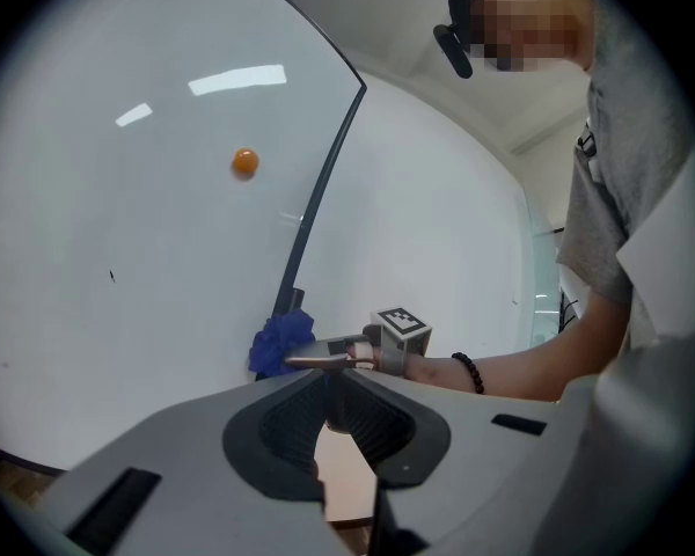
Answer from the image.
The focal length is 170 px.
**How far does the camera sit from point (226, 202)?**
Its depth is about 169 millimeters.

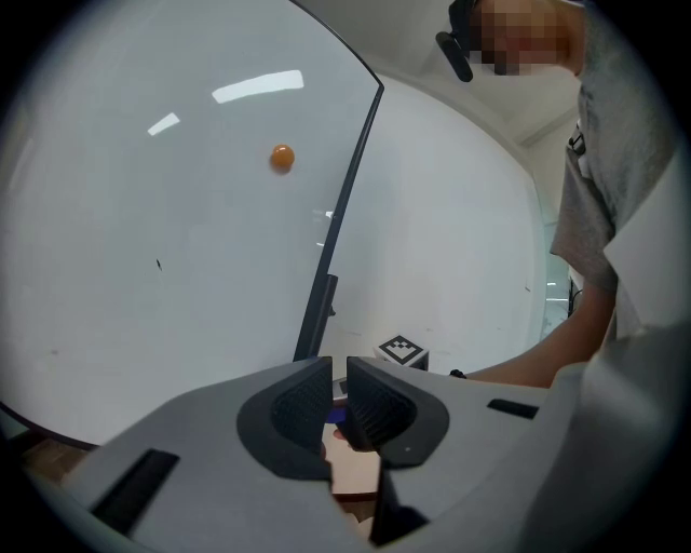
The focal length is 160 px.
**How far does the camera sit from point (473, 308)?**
Its depth is about 623 millimeters.

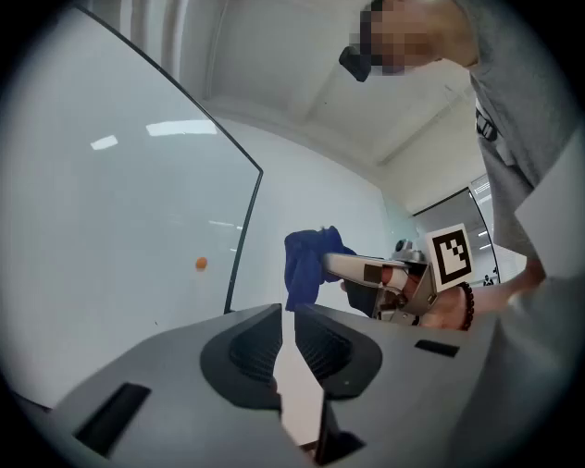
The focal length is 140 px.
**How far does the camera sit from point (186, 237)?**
Its depth is about 312 millimeters.

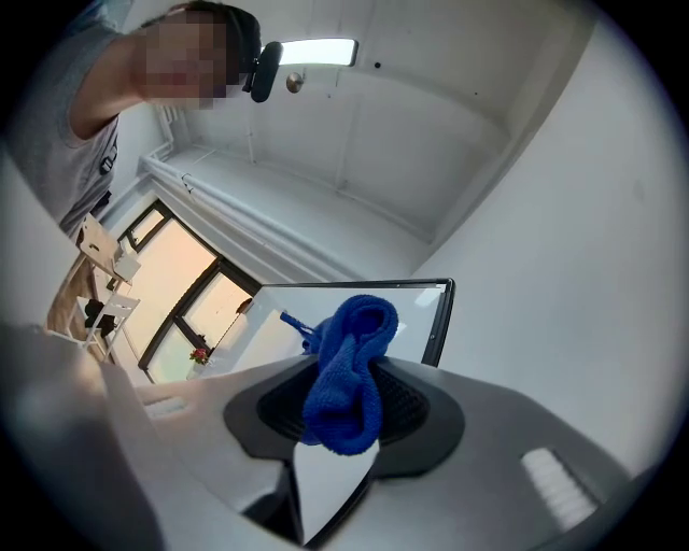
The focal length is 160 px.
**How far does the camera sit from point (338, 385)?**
Its depth is about 77 millimeters.

